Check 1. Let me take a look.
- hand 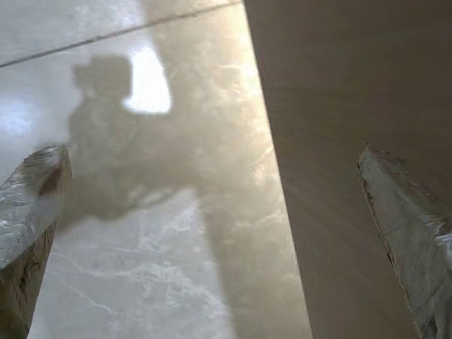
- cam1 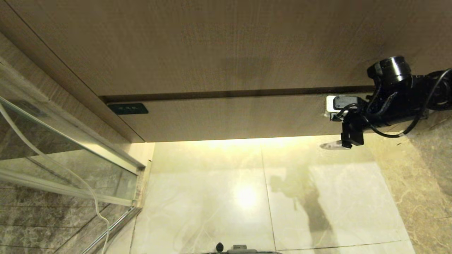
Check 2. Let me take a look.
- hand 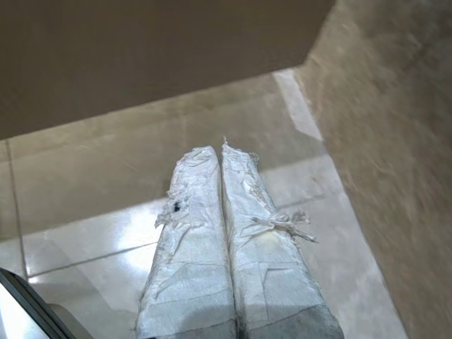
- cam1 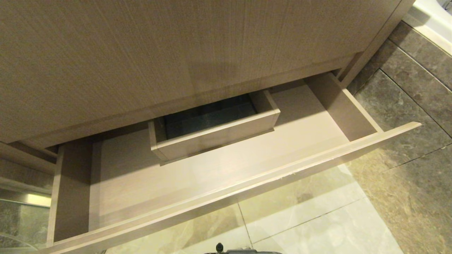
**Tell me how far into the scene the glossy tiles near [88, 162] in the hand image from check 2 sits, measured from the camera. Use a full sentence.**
Relative to the camera, the glossy tiles near [88, 162] in the hand image from check 2 sits at a depth of 26.3 in.

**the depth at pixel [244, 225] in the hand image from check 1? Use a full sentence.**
The distance from the camera to pixel [244, 225] in the hand image from check 1 is 22.9 in.

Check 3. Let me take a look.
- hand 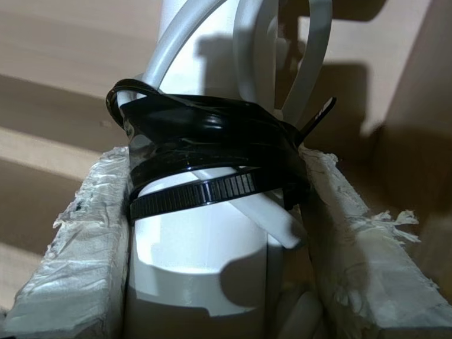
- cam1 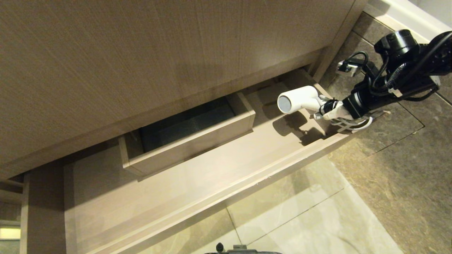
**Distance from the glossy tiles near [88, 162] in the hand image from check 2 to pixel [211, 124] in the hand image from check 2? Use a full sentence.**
The vector from pixel [211, 124] in the hand image from check 2 to the glossy tiles near [88, 162] in the hand image from check 2 has a length of 9.4 in.

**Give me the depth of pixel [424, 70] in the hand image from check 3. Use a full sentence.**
The estimated depth of pixel [424, 70] in the hand image from check 3 from the camera is 9.4 in.

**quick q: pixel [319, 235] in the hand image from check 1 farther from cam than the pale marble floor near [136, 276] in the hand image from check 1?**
No

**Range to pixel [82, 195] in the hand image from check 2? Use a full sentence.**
The scene depth at pixel [82, 195] in the hand image from check 2 is 25.5 in.

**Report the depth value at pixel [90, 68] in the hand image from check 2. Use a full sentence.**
The estimated depth of pixel [90, 68] in the hand image from check 2 from the camera is 15.8 in.

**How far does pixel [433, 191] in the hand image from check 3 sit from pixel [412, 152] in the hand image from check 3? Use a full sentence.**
Measured point to point, pixel [412, 152] in the hand image from check 3 and pixel [433, 191] in the hand image from check 3 are 1.5 in apart.

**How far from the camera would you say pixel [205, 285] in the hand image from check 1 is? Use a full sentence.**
Seen from the camera, pixel [205, 285] in the hand image from check 1 lies at a depth of 23.0 in.

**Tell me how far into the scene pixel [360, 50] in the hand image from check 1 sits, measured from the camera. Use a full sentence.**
The estimated depth of pixel [360, 50] in the hand image from check 1 from the camera is 7.0 in.

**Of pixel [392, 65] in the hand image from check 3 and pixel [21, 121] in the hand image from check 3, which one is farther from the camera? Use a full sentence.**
Given pixel [21, 121] in the hand image from check 3 and pixel [392, 65] in the hand image from check 3, the farther one from the lens is pixel [392, 65] in the hand image from check 3.

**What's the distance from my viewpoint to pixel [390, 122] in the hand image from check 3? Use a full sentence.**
Seen from the camera, pixel [390, 122] in the hand image from check 3 lies at a depth of 10.9 in.

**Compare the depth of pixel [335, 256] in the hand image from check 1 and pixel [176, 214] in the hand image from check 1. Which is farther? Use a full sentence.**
Looking at pixel [335, 256] in the hand image from check 1 and pixel [176, 214] in the hand image from check 1, the one further back is pixel [176, 214] in the hand image from check 1.

